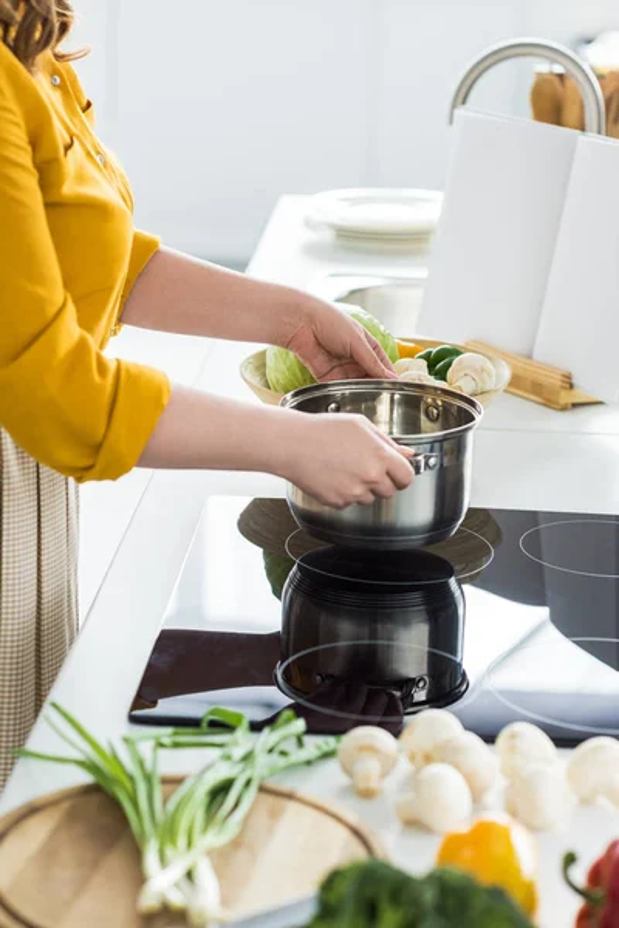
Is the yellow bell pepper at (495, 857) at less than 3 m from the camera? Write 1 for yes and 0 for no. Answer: 1
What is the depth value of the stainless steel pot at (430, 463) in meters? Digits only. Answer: 1.99
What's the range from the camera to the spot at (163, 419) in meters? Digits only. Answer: 1.88
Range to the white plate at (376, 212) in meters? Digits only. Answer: 3.63
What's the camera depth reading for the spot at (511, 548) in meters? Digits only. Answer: 2.20
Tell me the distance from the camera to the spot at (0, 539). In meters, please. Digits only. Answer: 2.09
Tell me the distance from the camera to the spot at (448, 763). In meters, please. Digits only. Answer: 1.66
